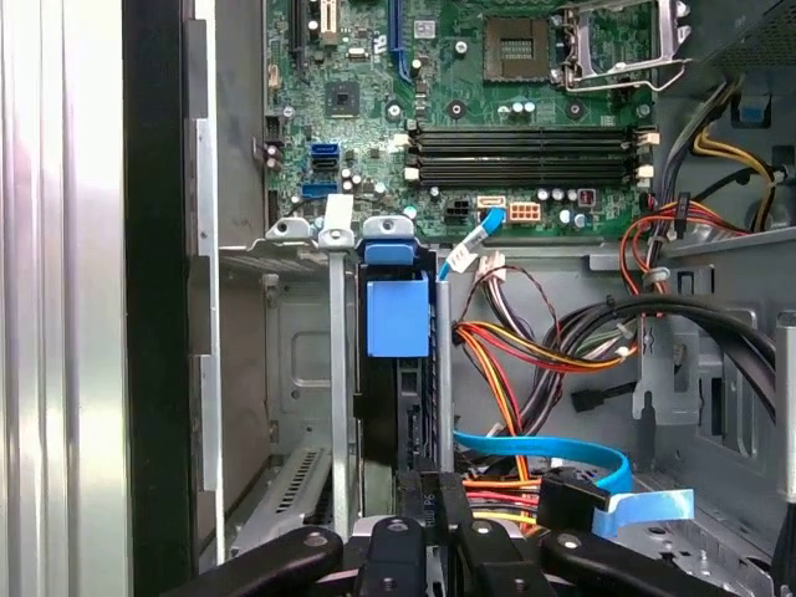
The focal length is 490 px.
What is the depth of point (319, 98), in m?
0.31
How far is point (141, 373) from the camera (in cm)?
15.3
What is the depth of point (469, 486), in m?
0.25
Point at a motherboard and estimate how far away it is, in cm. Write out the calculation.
Pixel: (429, 111)
Opposite edges: (266, 120), (651, 120)
Size in pixels = 651 - 266 = 385 px
True size ~ 24.3 cm
Depth = focal length * true size / size in pixels = 490 * 24.3 / 385 = 30.9 cm
